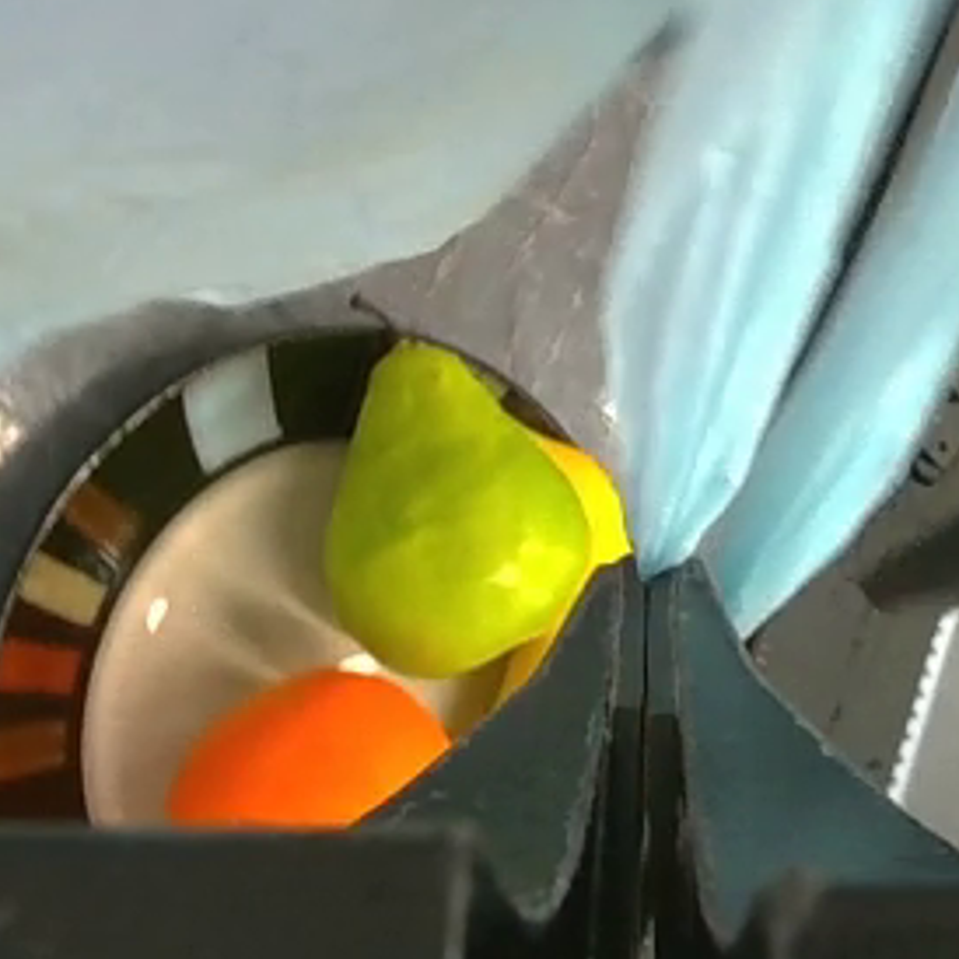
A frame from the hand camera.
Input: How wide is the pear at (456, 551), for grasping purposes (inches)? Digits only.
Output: 2.8
